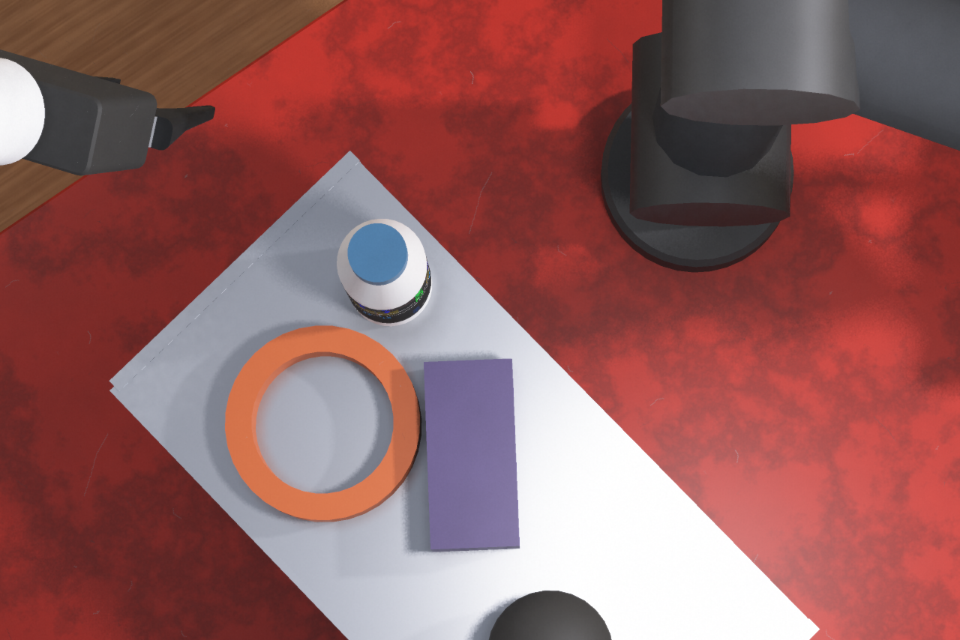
<question>Of the bottle at x=385, y=272 and the spot at x=949, y=596, which one is farther from the camera?</question>
<answer>That's the spot at x=949, y=596.</answer>
<question>Which one is closer up, the block at x=471, y=455 or the spot at x=817, y=455?</question>
<answer>The block at x=471, y=455 is in front.</answer>
<question>I need the actual distance from the block at x=471, y=455 to the spot at x=838, y=254, not the on-screen one. No need to be exact.</question>
<answer>Around 0.4 metres.</answer>
<question>What is the distance between the camera and the spot at x=322, y=97? No need to be exact.</question>
<answer>I'd estimate 1.9 metres.</answer>
<question>For this image, determine the depth of the spot at x=329, y=388. No need to be exact.</question>
<answer>It's about 1.6 metres away.</answer>
<question>Give me the range from the camera to the spot at x=45, y=74. No need to be exact.</question>
<answer>Roughly 1.5 metres.</answer>
